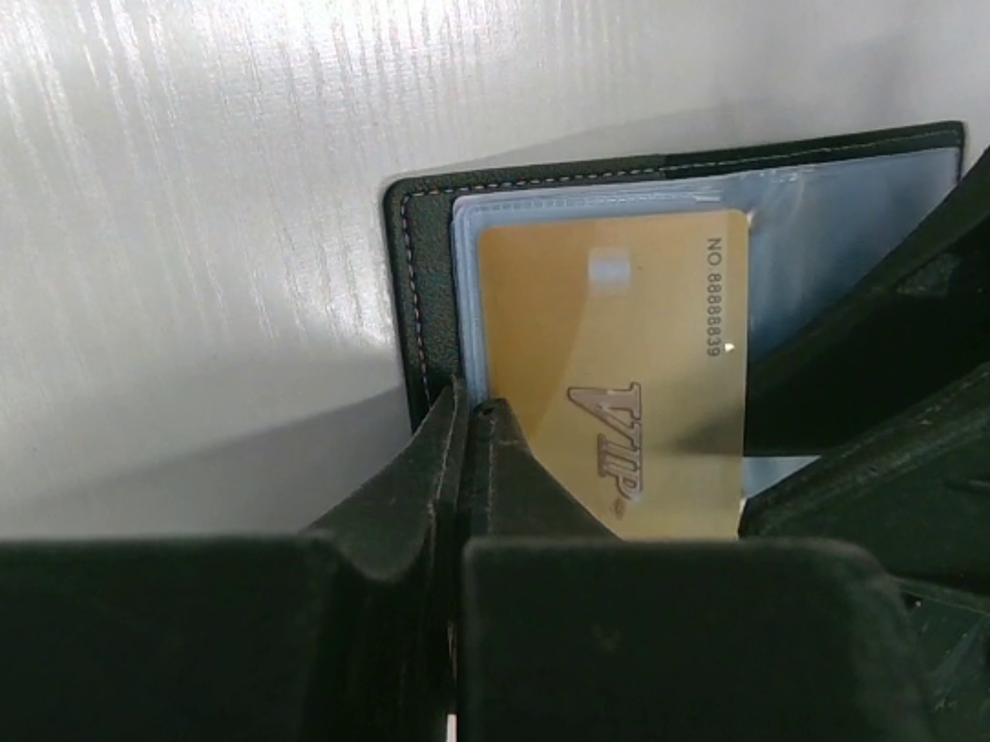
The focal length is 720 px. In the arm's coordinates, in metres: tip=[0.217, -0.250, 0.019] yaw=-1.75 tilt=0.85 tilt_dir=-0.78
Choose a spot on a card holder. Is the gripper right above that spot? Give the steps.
Card holder: pixel (419, 201)
Going straight down, the gripper lands at: (465, 404)
Offset right in the picture ≈ -0.011 m
Offset up in the picture ≈ 0.045 m
Picture right, in the arm's axes = (cos(yaw), sin(yaw)) = (cos(-1.75), sin(-1.75)) = (-0.178, -0.984)
Picture up, in the arm's axes = (-sin(yaw), cos(yaw)) = (0.984, -0.178)
Move = offset right · picture right + offset up · picture up = -0.011 · (-0.178, -0.984) + 0.045 · (0.984, -0.178) = (0.046, 0.003) m
Goal = tip + move = (0.217, -0.250) + (0.046, 0.003) = (0.263, -0.247) m
Distance to move = √(0.046² + 0.003²) = 0.046 m
Lined up (within 0.02 m)? 0.046 ≥ 0.02, so no
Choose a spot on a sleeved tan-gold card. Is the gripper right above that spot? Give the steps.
Sleeved tan-gold card: pixel (616, 317)
Going straight down, the gripper lands at: (465, 404)
Offset right in the picture ≈ 0.027 m
Offset up in the picture ≈ 0.020 m
Picture right, in the arm's axes = (cos(yaw), sin(yaw)) = (cos(-1.75), sin(-1.75)) = (-0.178, -0.984)
Picture up, in the arm's axes = (-sin(yaw), cos(yaw)) = (0.984, -0.178)
Move = offset right · picture right + offset up · picture up = 0.027 · (-0.178, -0.984) + 0.020 · (0.984, -0.178) = (0.015, -0.030) m
Goal = tip + move = (0.217, -0.250) + (0.015, -0.030) = (0.232, -0.280) m
Distance to move = √(0.015² + (-0.030)²) = 0.034 m
Lined up (within 0.02 m)? 0.034 ≥ 0.02, so no
